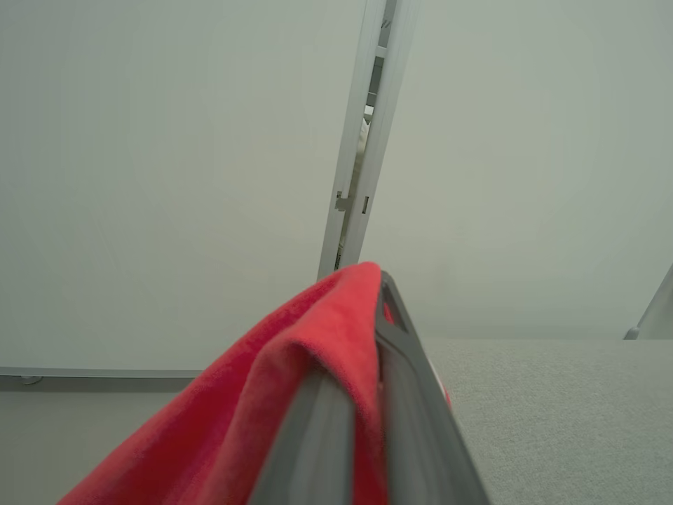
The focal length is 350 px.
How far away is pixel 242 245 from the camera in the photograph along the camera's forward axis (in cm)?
66.0

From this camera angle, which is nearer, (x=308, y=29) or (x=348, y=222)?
(x=308, y=29)

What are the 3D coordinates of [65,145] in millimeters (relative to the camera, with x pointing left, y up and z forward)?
(419, 166, 540)

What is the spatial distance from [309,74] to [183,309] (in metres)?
0.493

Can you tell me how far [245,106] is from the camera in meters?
0.571

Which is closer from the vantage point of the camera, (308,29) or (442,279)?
(308,29)

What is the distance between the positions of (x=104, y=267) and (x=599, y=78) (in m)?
1.028

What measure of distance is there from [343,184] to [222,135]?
8.95 inches

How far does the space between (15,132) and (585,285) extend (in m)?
1.230

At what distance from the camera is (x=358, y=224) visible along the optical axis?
69.3 centimetres

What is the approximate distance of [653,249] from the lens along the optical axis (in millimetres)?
870

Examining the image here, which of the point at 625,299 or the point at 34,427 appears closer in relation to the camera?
the point at 34,427

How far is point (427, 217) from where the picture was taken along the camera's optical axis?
712 mm

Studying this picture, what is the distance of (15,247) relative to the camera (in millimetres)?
582

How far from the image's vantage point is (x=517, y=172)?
2.322 ft

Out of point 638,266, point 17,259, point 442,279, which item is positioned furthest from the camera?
point 638,266

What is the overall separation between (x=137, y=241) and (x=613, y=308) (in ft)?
3.947

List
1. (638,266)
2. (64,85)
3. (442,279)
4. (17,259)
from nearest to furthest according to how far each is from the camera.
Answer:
(64,85) → (17,259) → (442,279) → (638,266)

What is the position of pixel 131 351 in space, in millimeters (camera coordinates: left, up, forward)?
(407, -198, 699)

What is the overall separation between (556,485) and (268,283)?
54.8cm

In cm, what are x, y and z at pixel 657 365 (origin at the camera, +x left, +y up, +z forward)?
(-54.3, -19.1, 53.1)

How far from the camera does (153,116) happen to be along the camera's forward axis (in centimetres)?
55.0

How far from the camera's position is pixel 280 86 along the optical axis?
56.9 centimetres
